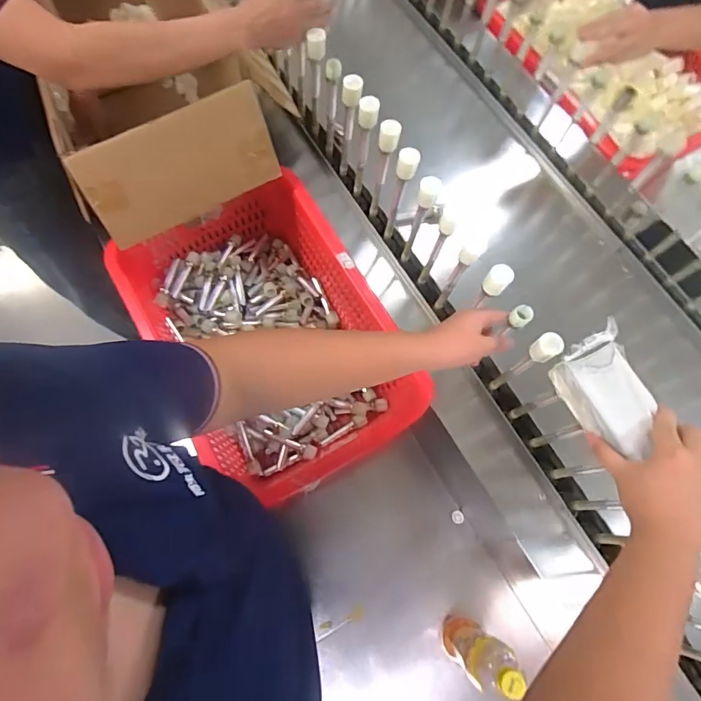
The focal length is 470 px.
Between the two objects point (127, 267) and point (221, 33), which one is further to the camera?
point (127, 267)

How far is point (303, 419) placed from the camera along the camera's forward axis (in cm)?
81.5

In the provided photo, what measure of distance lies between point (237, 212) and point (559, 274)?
62.4 centimetres

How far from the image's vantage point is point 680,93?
3.196ft

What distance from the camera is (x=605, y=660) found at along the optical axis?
382 millimetres

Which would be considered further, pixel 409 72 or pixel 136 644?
pixel 409 72

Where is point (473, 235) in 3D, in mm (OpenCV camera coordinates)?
(219, -209, 874)

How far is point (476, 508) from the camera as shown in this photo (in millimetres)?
779

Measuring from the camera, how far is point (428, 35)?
0.944 meters

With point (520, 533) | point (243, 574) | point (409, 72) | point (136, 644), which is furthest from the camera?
point (409, 72)

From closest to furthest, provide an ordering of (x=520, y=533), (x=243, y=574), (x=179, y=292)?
(x=243, y=574), (x=520, y=533), (x=179, y=292)

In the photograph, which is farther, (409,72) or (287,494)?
(409,72)

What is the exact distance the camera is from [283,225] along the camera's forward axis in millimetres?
913

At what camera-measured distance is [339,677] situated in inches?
29.01

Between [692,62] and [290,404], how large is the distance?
1063mm

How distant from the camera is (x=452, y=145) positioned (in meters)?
0.929

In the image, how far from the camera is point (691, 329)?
31.25 inches

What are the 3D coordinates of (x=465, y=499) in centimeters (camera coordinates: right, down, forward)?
(18.9, 25.0, 80.6)

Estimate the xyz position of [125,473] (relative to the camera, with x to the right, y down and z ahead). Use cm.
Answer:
(-13.9, 7.6, 28.5)

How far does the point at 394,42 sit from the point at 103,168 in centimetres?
64.8

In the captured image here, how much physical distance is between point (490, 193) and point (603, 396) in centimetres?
49.1

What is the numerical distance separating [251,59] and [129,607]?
31.11 inches

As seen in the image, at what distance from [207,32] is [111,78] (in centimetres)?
14.0
